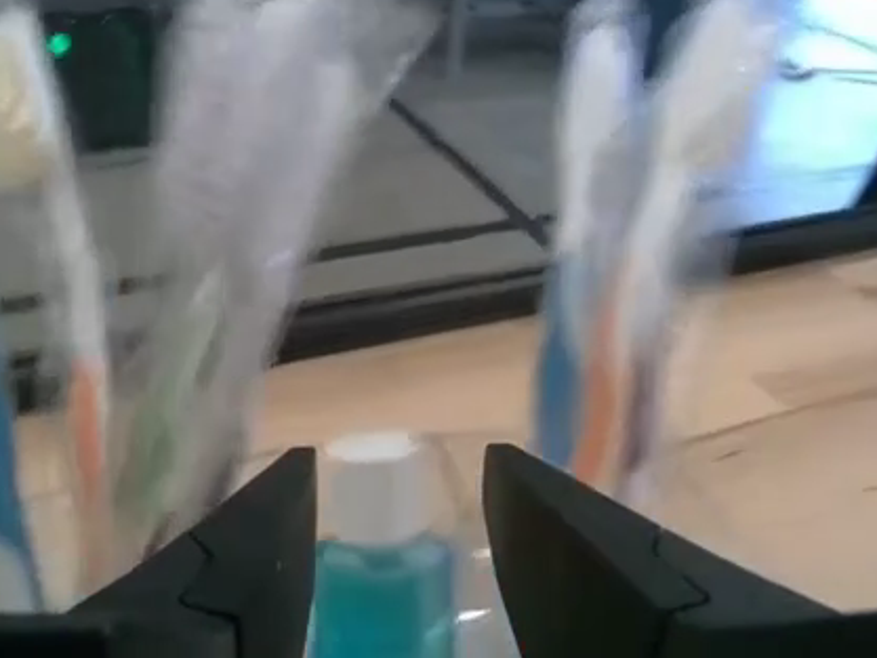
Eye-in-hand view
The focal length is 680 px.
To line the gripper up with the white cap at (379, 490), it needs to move 0.3 cm to the left.
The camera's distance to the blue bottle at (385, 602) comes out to 14.7 cm.
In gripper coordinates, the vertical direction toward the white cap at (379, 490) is down.
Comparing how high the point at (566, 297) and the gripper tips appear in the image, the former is higher.
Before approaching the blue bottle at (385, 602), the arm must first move 0.1 cm to the left and 4.6 cm down.
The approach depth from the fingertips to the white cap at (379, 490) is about 3.1 cm.
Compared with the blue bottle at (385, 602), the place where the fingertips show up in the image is higher.
